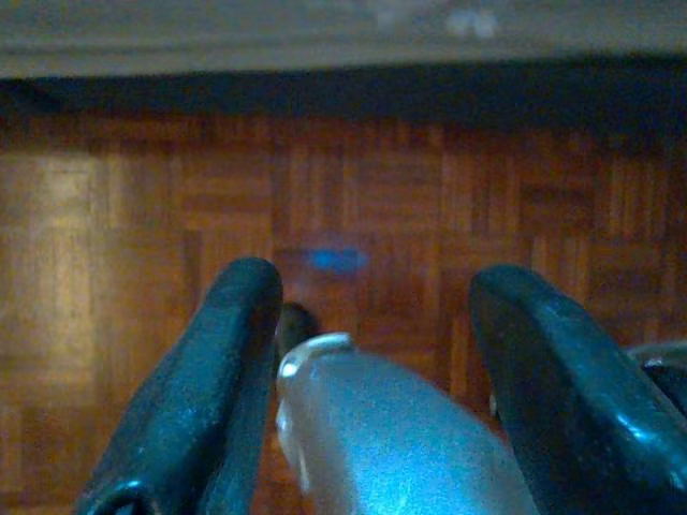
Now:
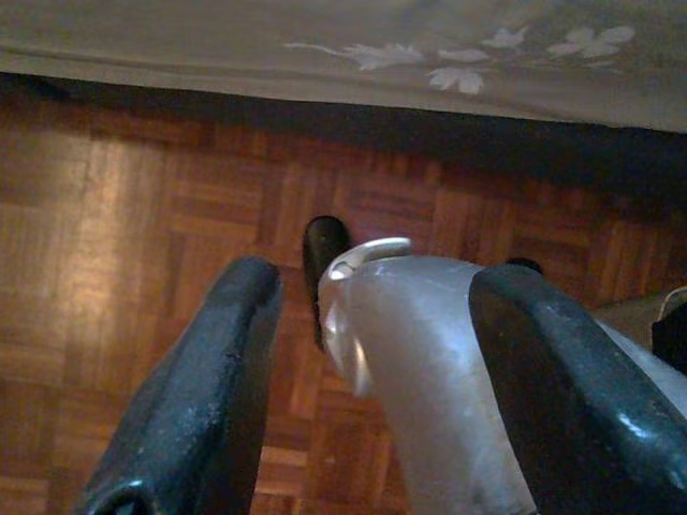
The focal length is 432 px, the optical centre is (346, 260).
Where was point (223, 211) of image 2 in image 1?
[234, 204]
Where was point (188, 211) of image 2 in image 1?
[198, 209]
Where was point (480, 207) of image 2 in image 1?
[484, 165]
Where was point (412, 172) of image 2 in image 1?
[415, 139]
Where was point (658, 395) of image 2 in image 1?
on the gripper
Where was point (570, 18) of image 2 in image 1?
out of view
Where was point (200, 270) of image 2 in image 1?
[218, 266]
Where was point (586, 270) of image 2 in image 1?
[594, 213]
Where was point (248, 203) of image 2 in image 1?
[257, 192]
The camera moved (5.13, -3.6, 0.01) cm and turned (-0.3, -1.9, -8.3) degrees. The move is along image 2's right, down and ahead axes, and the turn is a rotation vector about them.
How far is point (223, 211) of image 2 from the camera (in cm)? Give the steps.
In image 1: (234, 204)
Lens distortion: small
With the camera's turn undone = (234, 204) rotated by (0.3, 1.9, 8.3) degrees = (258, 188)
Disparity in x = 258 - 223 = 35 px
Pixels from centre = 258 - 346 = -88 px
Depth = (focal length * move right - pixels from centre * move ahead) / disparity = (432 * 5.13 - (-88) * 0.01) / 35 = (2216.16 - (-0.88)) / 35 = 2217.04 / 35 = 63.3 cm
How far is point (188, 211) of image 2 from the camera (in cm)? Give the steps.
In image 1: (198, 209)
Lens distortion: small
With the camera's turn undone = (198, 209) rotated by (0.3, 1.9, 8.3) degrees = (223, 188)
Disparity in x = 223 - 188 = 35 px
Pixels from centre = 223 - 346 = -123 px
Depth = (focal length * move right - pixels from centre * move ahead) / disparity = (432 * 5.13 - (-123) * 0.01) / 35 = (2216.16 - (-1.23)) / 35 = 2217.39 / 35 = 63.4 cm
